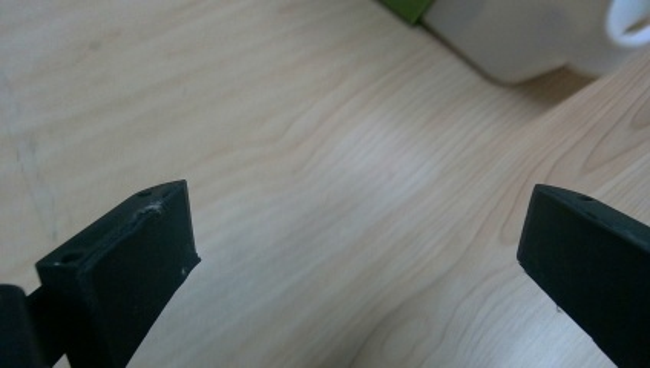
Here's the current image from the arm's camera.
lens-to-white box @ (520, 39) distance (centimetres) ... 18
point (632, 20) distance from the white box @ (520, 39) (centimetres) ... 4
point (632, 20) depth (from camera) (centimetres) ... 15
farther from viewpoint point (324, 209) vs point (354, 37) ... point (354, 37)
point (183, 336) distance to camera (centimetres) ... 14
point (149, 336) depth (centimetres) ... 14
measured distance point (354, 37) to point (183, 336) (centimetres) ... 21
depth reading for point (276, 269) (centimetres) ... 15
